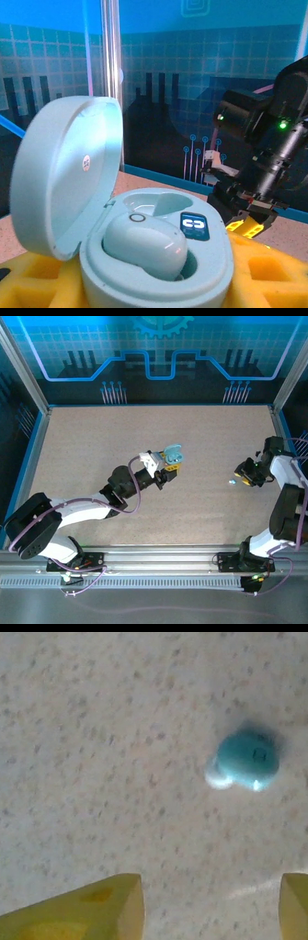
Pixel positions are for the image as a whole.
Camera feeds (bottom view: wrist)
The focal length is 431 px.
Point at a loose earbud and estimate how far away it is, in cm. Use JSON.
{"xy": [244, 761], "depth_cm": 13.8}
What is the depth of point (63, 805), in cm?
20.3
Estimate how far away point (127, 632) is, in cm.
15.5
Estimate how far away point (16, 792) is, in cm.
21.5
